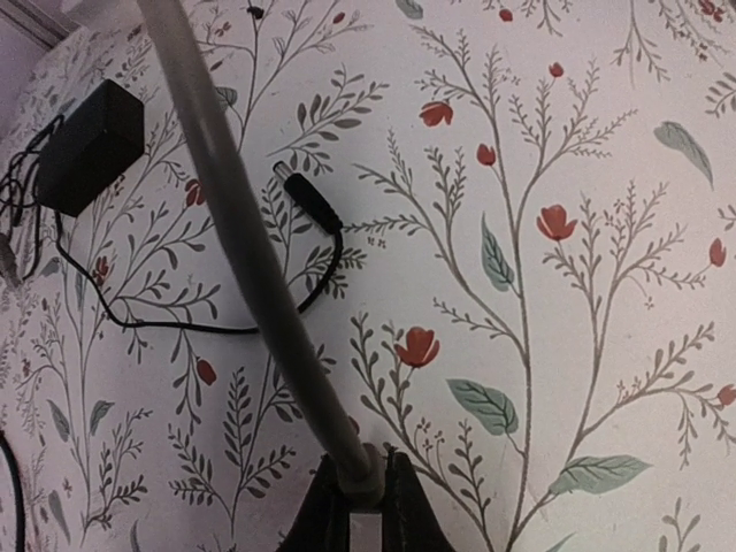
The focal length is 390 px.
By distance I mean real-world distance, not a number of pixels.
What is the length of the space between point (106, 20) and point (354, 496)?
1.023ft

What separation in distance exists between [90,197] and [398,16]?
192 millimetres

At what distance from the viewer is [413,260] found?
0.121m

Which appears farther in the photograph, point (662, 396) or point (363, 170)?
point (363, 170)

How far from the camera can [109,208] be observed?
183 millimetres

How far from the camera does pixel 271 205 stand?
0.473 ft

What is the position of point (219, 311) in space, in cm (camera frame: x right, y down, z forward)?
(-5.5, 1.5, 14.0)

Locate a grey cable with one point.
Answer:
[242, 242]

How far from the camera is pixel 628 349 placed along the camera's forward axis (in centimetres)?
9.3

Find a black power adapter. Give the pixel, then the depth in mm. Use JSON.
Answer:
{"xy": [92, 144], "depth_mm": 160}

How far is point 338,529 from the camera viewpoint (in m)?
0.068

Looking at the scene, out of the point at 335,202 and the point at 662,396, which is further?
the point at 335,202

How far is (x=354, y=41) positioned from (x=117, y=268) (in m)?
0.155

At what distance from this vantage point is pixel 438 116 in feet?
0.429

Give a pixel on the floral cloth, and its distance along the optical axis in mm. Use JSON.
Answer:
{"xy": [598, 288], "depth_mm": 100}

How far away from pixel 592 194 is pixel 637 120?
0.121ft

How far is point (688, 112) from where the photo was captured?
0.100 meters

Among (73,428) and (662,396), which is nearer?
(662,396)

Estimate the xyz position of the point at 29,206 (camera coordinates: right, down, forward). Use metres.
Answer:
(-0.258, -0.049, 0.222)

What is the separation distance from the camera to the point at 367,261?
126 millimetres
